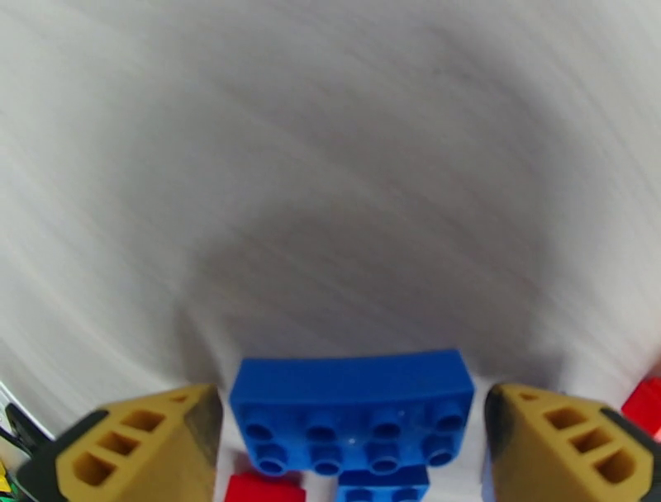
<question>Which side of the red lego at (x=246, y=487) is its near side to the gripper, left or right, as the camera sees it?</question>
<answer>right</answer>
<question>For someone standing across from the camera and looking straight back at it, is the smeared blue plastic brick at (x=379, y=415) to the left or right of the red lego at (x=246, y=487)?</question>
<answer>left</answer>
